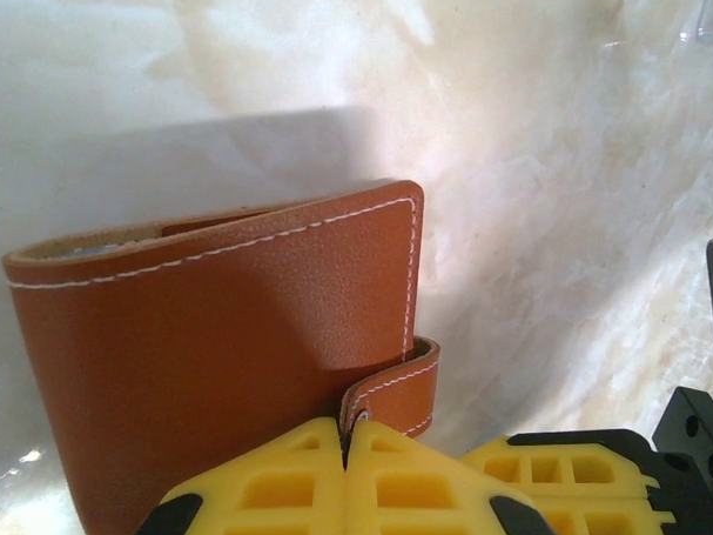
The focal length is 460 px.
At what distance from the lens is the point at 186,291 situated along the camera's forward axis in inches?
2.75

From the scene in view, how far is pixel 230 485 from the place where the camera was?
0.212 ft

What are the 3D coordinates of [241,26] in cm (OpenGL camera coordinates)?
(-2.0, 4.2, -8.1)

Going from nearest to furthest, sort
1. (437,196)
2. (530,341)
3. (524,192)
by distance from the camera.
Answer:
(437,196), (524,192), (530,341)

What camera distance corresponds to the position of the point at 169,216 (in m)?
0.082

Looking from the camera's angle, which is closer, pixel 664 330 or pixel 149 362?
pixel 149 362

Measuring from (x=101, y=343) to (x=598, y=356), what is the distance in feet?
0.711

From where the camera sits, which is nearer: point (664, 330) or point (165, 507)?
point (165, 507)

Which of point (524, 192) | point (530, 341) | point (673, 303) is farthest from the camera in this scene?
point (673, 303)

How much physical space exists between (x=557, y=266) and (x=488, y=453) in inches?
2.84

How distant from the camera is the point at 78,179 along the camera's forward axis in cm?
7.2

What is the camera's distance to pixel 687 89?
196 mm

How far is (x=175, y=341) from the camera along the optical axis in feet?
0.234

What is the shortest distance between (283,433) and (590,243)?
5.74 inches

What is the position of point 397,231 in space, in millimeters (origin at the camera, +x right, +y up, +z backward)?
(8, 7, -95)

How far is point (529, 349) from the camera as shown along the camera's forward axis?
6.91 inches

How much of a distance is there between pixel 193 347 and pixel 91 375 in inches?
0.59

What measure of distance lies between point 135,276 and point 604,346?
0.709ft

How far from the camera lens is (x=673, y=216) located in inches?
8.92

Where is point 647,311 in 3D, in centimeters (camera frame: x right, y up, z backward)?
(15.0, -2.2, -24.0)

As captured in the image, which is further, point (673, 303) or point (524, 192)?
point (673, 303)

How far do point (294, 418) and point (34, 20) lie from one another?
0.078m

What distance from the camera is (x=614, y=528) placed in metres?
0.114
